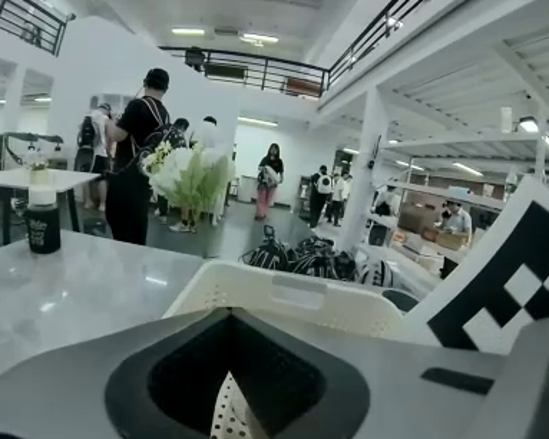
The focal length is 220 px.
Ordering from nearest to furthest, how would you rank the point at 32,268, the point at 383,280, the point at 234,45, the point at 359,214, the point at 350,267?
the point at 32,268 < the point at 383,280 < the point at 350,267 < the point at 359,214 < the point at 234,45

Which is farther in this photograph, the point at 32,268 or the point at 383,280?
the point at 383,280

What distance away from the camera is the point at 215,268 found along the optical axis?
0.276m

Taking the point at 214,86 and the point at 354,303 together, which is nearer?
the point at 354,303

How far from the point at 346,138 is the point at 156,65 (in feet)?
16.115

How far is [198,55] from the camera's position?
4.125 meters

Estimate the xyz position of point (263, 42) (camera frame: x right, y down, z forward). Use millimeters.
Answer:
(-119, -5866, 5966)

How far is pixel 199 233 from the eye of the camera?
278.2cm

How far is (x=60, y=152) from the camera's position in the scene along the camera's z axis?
2542mm

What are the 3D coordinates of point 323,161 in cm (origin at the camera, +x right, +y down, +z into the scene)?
(135.0, -155.3, 584.3)

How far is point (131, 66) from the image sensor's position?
2603mm

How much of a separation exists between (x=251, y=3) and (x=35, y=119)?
6.468m

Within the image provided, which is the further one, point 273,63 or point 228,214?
point 273,63

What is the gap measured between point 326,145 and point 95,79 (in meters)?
5.503

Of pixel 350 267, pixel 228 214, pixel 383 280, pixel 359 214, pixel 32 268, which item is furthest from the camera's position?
pixel 228 214

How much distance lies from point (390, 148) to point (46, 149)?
5072 mm

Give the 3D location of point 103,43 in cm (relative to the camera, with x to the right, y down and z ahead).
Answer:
(-286.8, -316.6, 236.9)

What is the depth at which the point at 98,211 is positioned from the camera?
2.432 meters

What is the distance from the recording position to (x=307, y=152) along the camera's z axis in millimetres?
5739

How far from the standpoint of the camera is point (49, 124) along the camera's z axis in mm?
2425

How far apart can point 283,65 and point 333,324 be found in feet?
19.374

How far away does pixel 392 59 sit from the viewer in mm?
2093

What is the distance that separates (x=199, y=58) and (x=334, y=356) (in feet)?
19.282
